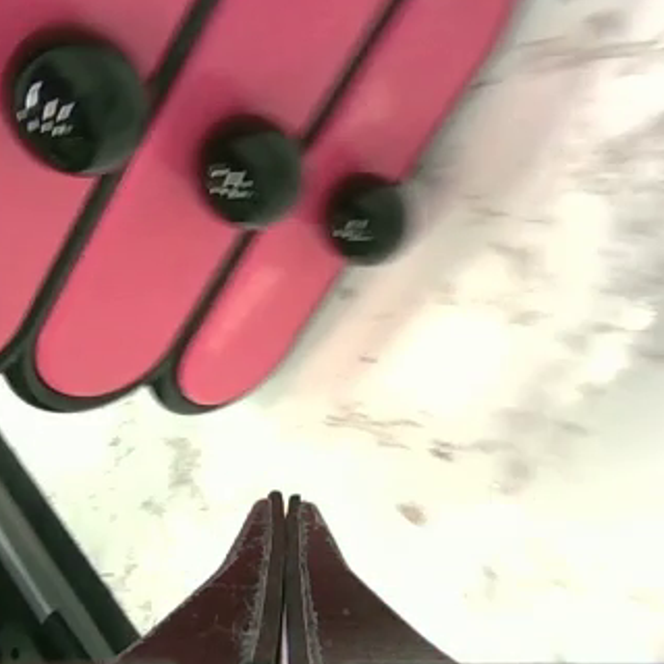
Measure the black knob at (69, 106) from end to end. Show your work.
Actual size ≈ 2.8 cm
Edges: (11, 106), (148, 106)
Apparent size = 148 - 11 = 137 px
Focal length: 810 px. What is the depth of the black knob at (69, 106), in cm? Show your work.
Distance = focal length * actual size / apparent size = 810 * 2.8 / 137 = 16.6 cm
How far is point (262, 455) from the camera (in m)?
0.332
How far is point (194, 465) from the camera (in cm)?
35.3
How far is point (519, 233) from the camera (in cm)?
27.1
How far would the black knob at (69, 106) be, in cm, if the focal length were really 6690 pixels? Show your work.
Distance = focal length * actual size / apparent size = 6690 * 2.8 / 137 = 136.7 cm
